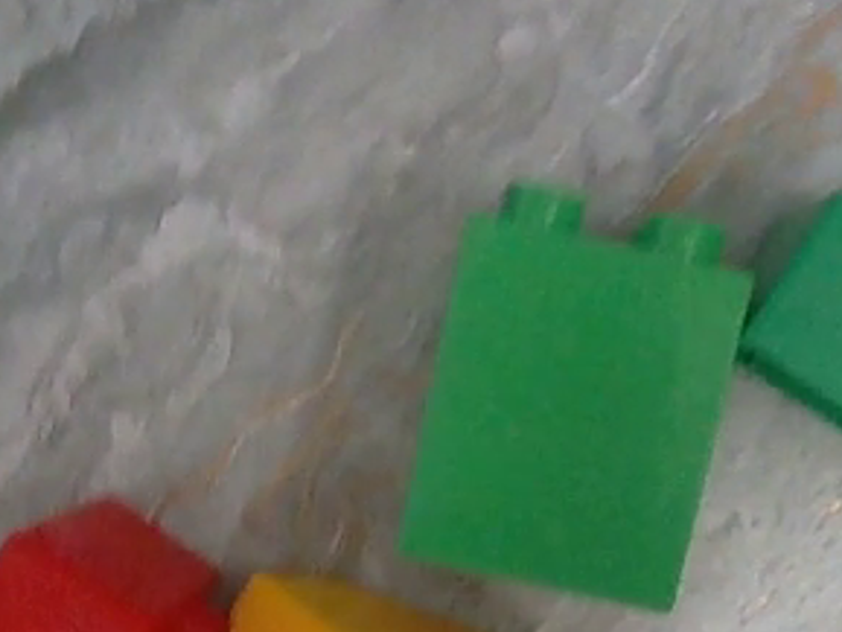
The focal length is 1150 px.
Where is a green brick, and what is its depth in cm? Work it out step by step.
Pixel: (587, 356)
Edges: (537, 579), (611, 241)
Apparent size = sqrt((611 - 537)^2 + (579 - 241)^2) = 346 px
True size: about 3.7 cm
Depth = focal length * true size / apparent size = 1150 * 3.7 / 346 = 12.3 cm
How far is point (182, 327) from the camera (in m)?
0.155
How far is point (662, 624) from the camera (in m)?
0.159
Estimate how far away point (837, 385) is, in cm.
12.4
